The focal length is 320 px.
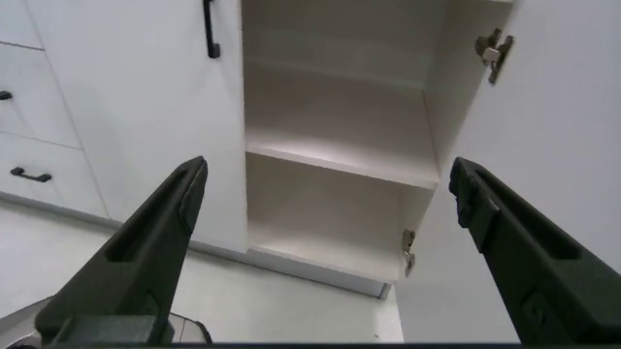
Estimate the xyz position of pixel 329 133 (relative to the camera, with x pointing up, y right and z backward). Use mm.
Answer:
(90, 44, -660)

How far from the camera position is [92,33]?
53.2 cm

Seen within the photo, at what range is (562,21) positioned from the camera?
1.021 feet

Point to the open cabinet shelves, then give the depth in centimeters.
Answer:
[340,160], 58.9 centimeters

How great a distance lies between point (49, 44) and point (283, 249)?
616 millimetres

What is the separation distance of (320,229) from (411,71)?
0.492 metres

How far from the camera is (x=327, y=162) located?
23.06 inches

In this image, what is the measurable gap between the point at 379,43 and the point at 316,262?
0.586 m

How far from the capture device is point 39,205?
0.960 m

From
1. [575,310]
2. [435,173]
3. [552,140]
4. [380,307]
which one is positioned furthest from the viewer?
[380,307]

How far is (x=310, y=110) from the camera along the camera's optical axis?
0.731 m

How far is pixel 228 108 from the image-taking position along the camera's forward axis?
55.0 cm

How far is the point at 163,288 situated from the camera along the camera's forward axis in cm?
8.8

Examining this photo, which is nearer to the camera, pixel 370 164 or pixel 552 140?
pixel 552 140

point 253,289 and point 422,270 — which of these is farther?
point 253,289

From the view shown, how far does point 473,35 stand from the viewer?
51.7 cm

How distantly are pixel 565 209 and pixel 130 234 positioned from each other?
33.1 centimetres

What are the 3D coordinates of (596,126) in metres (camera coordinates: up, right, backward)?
(0.041, 0.233, -0.254)
